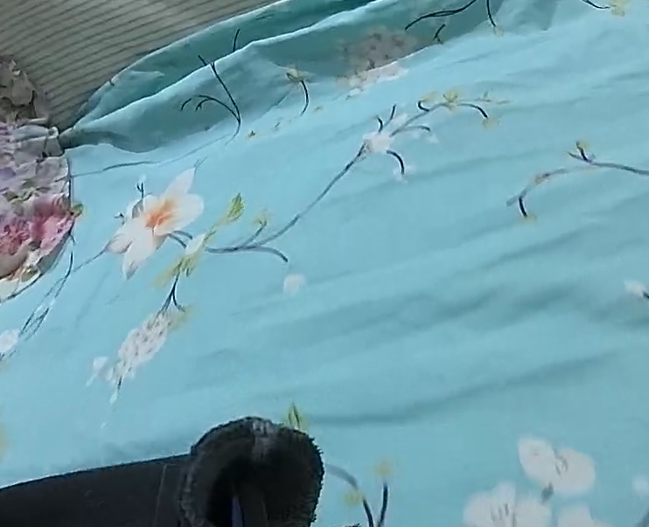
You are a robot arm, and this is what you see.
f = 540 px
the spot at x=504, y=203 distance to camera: 242 mm
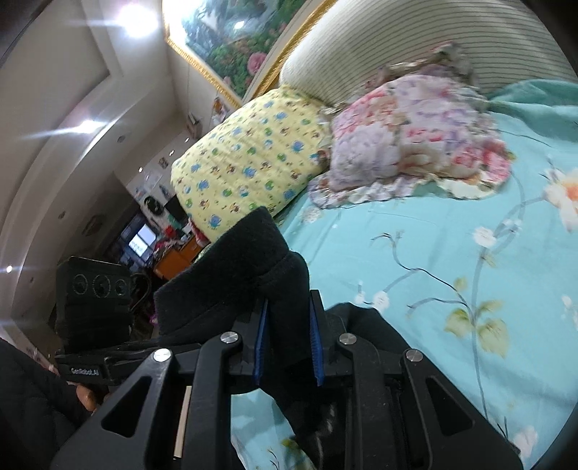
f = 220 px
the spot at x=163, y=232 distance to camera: 2766 mm
